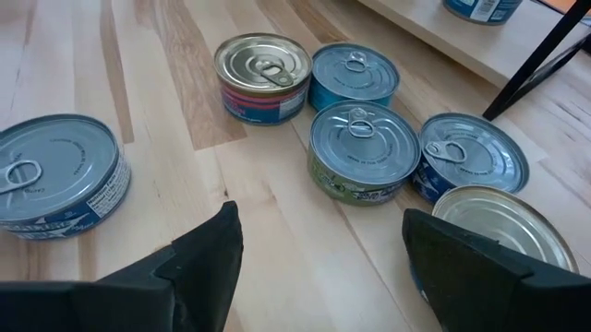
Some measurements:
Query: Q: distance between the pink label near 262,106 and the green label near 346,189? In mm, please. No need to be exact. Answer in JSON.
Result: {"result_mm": 99}
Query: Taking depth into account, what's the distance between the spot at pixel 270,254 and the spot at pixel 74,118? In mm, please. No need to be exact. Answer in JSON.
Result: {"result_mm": 173}
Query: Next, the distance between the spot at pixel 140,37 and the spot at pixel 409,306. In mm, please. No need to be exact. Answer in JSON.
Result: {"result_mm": 374}
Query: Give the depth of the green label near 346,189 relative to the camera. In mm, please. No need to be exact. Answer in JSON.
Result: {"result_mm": 215}
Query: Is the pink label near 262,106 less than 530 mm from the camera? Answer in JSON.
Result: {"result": true}
